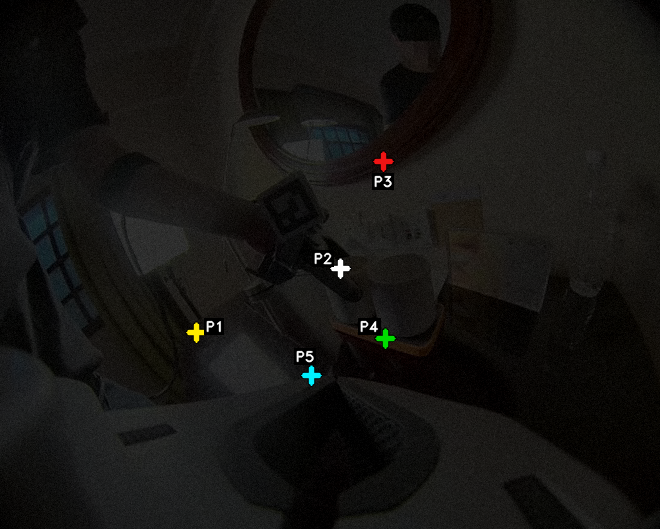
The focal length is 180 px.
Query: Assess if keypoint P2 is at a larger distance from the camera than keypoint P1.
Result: no
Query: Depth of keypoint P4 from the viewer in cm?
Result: approx. 23.8 centimetres
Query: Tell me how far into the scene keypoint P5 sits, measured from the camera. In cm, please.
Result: approx. 24.5 centimetres
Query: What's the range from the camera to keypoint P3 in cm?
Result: approx. 35.4 centimetres
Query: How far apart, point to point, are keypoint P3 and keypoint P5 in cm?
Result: approx. 42.4 centimetres
